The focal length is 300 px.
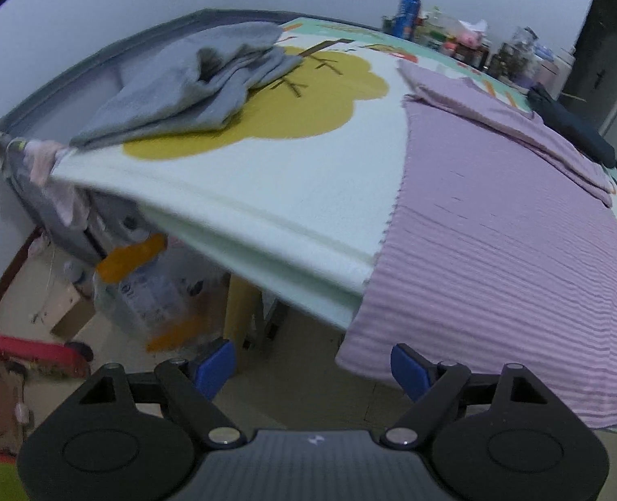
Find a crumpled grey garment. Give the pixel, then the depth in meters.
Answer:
(191, 83), 0.239 meters

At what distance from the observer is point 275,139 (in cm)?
27.7

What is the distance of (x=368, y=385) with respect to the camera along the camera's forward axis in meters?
0.858

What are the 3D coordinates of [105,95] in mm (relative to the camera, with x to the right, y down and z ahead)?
(-1016, -800, 1120)

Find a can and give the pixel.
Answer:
[407, 11]

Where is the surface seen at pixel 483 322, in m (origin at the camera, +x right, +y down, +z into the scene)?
(0.121, 0.048, 0.180)

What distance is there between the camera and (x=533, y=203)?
0.908 feet

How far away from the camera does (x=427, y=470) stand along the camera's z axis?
0.044m

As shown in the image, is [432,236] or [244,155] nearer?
[432,236]

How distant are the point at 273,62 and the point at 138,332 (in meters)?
0.600

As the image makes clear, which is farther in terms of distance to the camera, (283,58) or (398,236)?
(283,58)

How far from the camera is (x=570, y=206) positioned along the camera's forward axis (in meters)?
0.299

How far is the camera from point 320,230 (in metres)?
0.213

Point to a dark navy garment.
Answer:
(573, 124)

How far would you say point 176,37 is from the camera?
4.418ft

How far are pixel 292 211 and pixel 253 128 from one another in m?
0.124

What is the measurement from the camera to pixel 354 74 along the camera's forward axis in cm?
41.7

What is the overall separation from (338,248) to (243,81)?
0.229 meters

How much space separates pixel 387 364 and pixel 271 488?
6.33 inches

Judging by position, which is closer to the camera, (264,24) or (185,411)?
(185,411)

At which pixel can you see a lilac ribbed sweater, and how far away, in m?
(495, 229), 0.235 m
